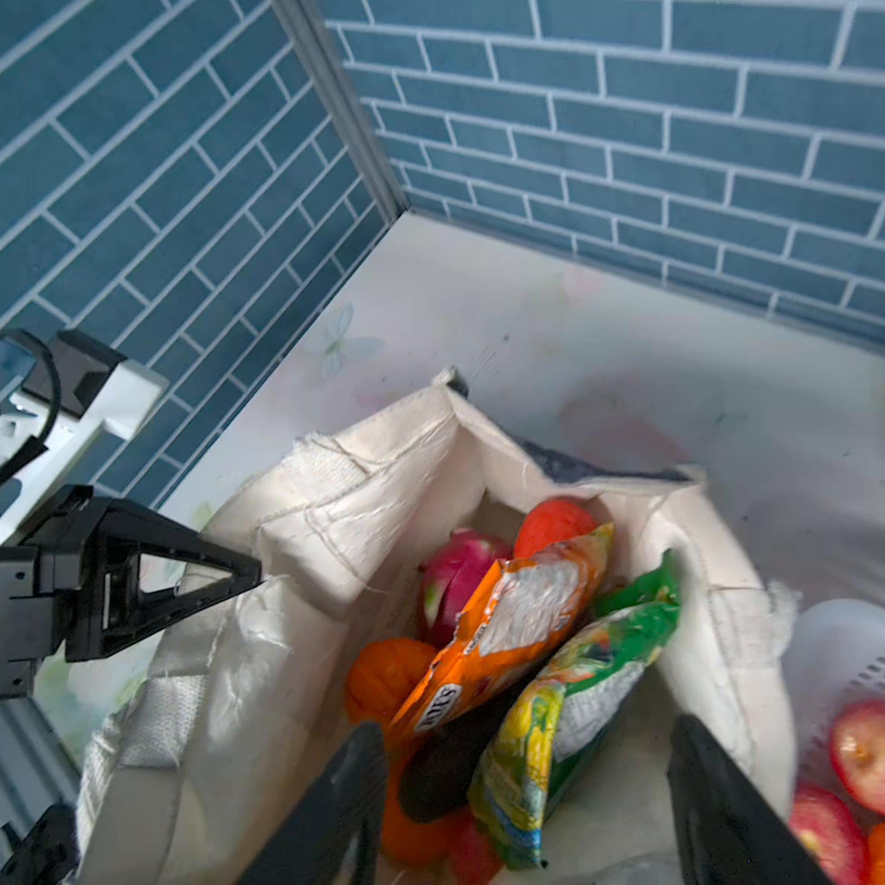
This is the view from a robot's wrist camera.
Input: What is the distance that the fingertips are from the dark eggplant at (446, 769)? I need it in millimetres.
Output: About 262 mm
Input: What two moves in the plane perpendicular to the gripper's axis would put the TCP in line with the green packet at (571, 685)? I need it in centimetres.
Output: Right 2.9 cm, down 11.9 cm
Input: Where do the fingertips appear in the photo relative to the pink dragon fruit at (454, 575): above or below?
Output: Below
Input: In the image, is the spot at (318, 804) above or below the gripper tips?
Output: Below
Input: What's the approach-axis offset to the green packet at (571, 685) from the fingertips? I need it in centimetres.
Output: About 11.2 cm
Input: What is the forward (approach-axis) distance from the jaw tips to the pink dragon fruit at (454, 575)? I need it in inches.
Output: About 9.7 in
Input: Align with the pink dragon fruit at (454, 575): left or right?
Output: Left
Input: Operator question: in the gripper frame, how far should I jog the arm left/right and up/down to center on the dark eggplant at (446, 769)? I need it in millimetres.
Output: Left 41 mm, down 219 mm
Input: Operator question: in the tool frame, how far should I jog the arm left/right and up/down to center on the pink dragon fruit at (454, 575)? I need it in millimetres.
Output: Left 44 mm, down 167 mm
